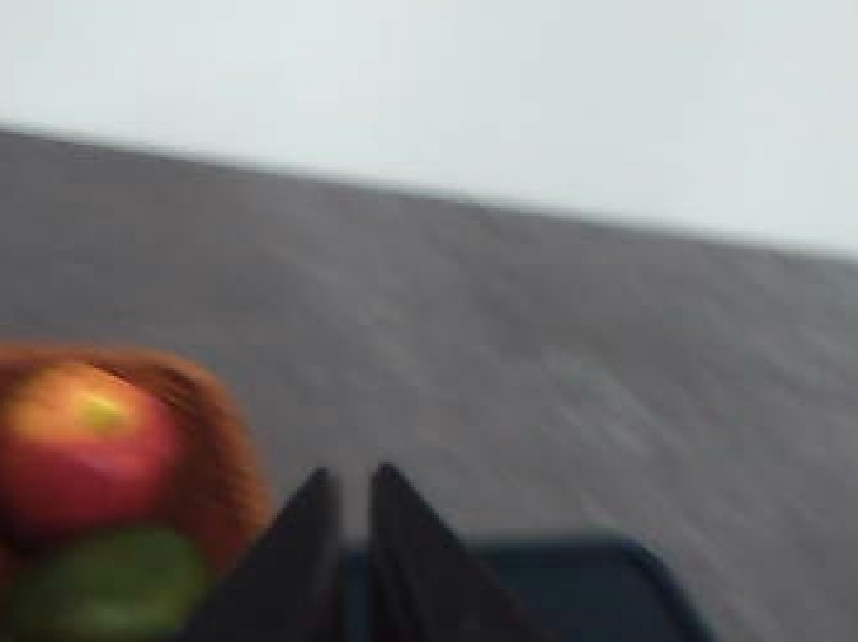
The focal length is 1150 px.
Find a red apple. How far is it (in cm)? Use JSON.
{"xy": [87, 445], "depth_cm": 44.4}
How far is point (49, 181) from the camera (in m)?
0.72
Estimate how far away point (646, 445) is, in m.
0.74
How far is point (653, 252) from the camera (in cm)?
99.7
